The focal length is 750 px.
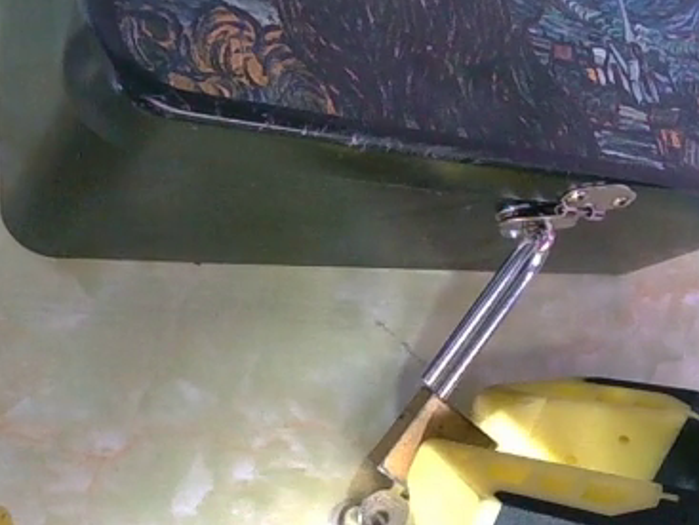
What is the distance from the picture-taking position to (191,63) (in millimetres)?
120

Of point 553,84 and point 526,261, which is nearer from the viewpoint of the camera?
point 553,84

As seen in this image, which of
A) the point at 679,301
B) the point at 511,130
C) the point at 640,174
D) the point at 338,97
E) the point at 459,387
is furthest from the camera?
the point at 679,301

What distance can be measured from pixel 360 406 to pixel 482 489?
0.057 m

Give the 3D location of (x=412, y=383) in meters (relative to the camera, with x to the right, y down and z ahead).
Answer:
(0.020, 0.037, 0.231)

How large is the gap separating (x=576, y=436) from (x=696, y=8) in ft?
0.434

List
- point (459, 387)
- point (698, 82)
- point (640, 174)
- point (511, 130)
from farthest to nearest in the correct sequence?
point (459, 387), point (698, 82), point (640, 174), point (511, 130)

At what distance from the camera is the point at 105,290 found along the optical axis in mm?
189

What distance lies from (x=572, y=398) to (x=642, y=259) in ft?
0.259

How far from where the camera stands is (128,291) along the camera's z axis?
0.192 metres

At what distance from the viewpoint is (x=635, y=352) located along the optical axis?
29.3 centimetres

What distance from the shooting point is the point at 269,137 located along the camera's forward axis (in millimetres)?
127

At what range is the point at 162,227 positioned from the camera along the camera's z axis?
17.0cm

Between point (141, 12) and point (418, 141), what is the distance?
0.054m

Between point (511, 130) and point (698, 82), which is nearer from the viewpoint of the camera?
point (511, 130)

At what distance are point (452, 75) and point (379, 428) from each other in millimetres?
111

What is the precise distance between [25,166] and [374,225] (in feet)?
0.264

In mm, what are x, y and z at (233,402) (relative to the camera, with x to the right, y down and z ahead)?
(-30, 37, 198)

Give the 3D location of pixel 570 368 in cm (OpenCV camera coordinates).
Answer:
(8.1, 3.9, 27.1)

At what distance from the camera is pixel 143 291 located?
0.636ft

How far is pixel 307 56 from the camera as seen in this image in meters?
0.133

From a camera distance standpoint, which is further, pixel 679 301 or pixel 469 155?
pixel 679 301

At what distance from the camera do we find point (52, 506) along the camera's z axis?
16.9 centimetres
